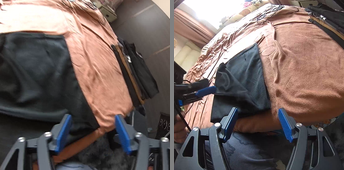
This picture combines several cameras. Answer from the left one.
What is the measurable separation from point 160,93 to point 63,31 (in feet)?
4.698

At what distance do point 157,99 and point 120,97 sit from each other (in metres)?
1.191

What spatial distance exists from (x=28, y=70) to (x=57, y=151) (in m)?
0.184

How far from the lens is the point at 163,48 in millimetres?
911

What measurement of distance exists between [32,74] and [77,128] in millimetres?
161

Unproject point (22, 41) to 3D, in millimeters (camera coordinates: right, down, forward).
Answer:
(-169, -116, 191)

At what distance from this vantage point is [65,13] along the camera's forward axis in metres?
0.373

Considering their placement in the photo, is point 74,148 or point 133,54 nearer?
point 74,148

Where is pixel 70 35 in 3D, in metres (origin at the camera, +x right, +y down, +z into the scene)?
(-0.057, -0.193, 0.327)

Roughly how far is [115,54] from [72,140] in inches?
17.78

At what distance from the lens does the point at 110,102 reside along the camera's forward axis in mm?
311

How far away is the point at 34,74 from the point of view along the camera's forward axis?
19.0 cm

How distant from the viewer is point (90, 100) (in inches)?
10.28

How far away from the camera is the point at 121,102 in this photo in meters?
0.355

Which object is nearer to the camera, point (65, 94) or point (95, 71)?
point (65, 94)

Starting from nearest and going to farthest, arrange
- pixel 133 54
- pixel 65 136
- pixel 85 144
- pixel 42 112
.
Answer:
pixel 65 136
pixel 42 112
pixel 85 144
pixel 133 54

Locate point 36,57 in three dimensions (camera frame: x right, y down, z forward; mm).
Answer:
(-122, -67, 204)

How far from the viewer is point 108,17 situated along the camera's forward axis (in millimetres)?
1247

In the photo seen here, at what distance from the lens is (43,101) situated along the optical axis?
0.184 m

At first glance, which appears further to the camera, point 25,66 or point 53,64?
point 53,64

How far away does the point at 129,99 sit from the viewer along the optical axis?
40.2 centimetres

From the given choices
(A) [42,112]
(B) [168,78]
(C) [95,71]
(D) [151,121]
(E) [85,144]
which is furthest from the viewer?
(D) [151,121]

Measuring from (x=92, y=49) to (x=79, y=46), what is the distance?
6.5 centimetres
